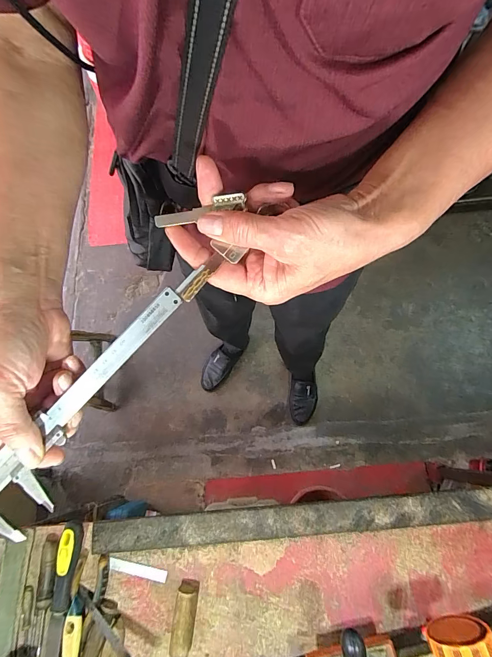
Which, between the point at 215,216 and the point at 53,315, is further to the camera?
the point at 53,315

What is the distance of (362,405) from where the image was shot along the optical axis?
1233mm

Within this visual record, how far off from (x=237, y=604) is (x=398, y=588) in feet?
0.774

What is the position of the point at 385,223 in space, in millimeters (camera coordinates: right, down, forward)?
(94, -71, 220)

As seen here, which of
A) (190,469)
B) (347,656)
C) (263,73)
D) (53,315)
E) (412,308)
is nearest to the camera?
(263,73)

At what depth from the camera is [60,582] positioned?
0.461 m

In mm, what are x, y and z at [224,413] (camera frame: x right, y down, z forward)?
(-80, 314, 1211)

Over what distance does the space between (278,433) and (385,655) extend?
0.771m

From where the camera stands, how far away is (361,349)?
1.289 metres

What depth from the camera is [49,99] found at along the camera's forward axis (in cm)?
27.2

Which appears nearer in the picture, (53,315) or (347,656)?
(53,315)

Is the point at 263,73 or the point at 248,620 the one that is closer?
the point at 263,73

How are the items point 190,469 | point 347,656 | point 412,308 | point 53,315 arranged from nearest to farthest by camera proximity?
point 53,315 < point 347,656 < point 190,469 < point 412,308

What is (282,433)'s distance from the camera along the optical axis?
3.875ft

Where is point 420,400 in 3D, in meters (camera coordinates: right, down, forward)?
(0.662, 0.272, 1.240)

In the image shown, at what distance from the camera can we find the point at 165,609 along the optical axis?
0.477 meters

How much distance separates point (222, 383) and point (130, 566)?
76.0cm

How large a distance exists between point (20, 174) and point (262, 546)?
55.0 centimetres

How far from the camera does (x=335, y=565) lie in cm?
48.8

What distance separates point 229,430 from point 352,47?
3.773ft

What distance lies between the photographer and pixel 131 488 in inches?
44.41

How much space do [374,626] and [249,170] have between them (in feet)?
2.012

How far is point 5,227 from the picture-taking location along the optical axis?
0.810 ft
